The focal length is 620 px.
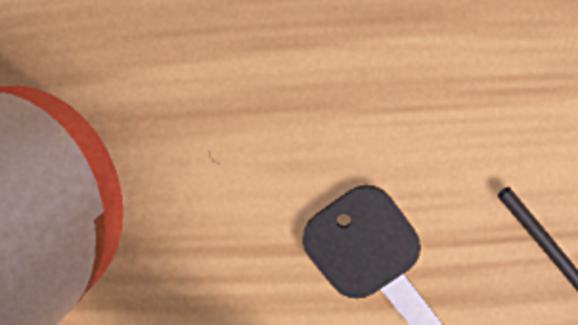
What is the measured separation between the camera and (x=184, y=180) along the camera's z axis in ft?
0.55

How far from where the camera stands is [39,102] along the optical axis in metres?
0.15

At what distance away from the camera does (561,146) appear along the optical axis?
156mm

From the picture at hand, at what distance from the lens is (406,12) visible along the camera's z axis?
0.15 metres

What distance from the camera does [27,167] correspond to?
0.13 meters
